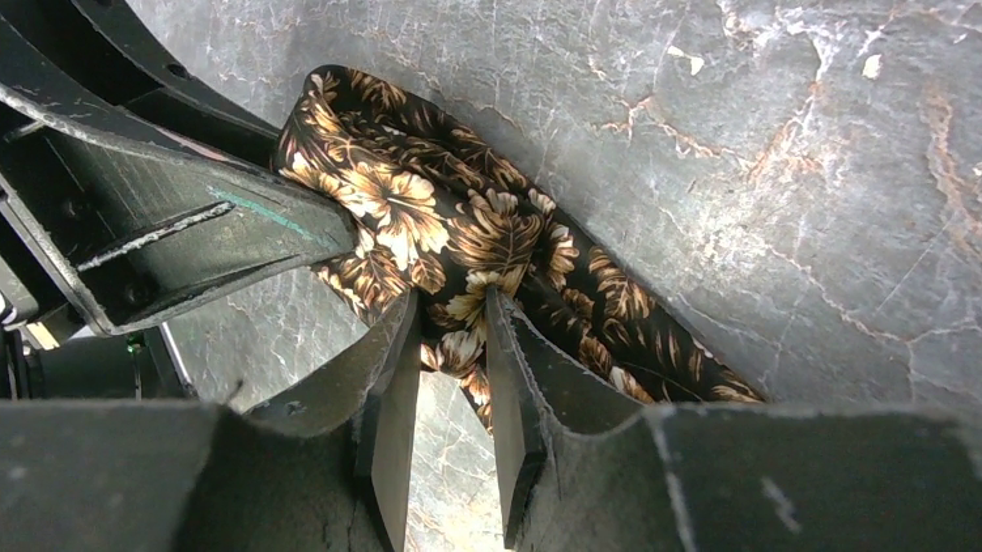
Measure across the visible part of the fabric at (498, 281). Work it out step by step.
Real size ≈ 5.3 cm
Endpoints: (425, 366), (560, 210)
Size in pixels = sqrt((560 - 425)^2 + (366 - 210)^2) = 206 px
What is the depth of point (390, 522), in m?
0.09
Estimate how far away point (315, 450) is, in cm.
4.6
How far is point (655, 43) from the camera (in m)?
0.13
